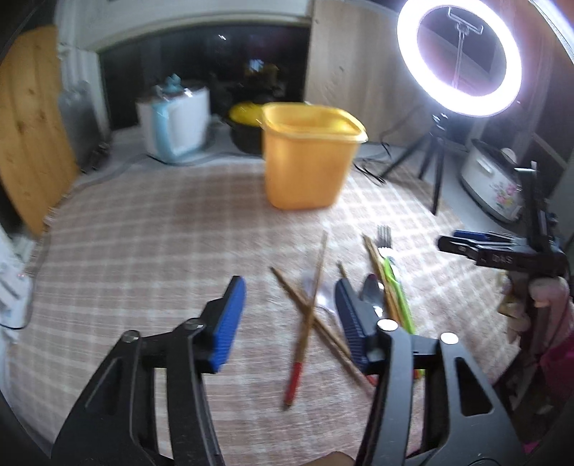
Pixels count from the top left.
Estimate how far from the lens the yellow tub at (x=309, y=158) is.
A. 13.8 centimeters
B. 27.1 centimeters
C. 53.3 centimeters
B. 27.1 centimeters
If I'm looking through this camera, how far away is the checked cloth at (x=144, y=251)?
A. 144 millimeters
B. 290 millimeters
B. 290 millimeters
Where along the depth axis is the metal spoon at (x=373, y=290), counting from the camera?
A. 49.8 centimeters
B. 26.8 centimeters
B. 26.8 centimeters
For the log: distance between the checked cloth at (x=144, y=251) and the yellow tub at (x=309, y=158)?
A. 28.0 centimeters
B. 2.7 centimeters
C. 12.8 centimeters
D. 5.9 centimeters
A. 28.0 centimeters
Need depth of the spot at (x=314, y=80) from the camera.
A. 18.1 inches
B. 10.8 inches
A. 18.1 inches
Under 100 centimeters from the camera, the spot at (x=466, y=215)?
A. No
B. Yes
B. Yes
